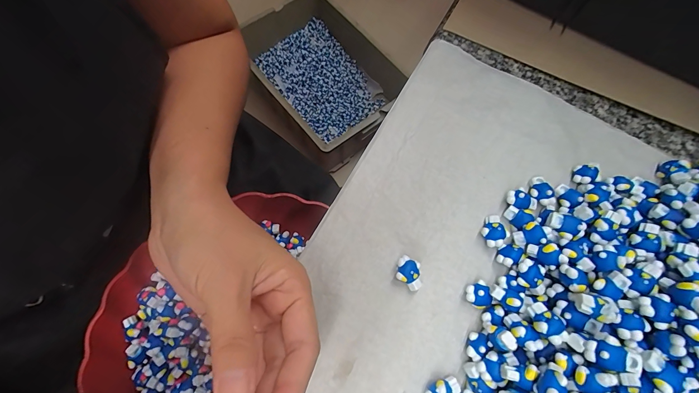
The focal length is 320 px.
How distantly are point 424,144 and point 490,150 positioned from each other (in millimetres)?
49

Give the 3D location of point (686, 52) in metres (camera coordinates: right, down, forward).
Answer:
(0.285, -0.122, 0.267)

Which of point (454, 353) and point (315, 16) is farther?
point (315, 16)

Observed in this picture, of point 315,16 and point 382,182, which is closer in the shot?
point 382,182

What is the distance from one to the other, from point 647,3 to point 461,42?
0.425 feet

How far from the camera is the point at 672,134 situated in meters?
0.241

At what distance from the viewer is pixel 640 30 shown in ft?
0.852

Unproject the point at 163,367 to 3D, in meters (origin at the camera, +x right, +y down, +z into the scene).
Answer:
(-0.148, 0.136, 0.251)

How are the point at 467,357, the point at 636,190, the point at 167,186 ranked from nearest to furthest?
the point at 167,186, the point at 467,357, the point at 636,190

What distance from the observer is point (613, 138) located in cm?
23.6

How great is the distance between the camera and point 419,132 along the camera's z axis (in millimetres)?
242

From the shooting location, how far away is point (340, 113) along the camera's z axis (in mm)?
1066

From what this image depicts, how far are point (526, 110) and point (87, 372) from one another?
1.248 ft

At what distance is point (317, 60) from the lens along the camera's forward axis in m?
1.097

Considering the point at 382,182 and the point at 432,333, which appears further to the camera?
the point at 382,182

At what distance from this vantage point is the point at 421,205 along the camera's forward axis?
0.738 ft

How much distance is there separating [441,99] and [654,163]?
6.47 inches

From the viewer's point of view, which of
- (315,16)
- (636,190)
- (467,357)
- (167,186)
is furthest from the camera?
(315,16)

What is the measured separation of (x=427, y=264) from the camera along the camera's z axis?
212mm

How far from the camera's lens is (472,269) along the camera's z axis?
0.211 meters

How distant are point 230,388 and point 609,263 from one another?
209 mm

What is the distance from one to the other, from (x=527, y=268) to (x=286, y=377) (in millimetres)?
153

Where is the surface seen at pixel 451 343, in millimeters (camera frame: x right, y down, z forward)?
(64, 91, 197)
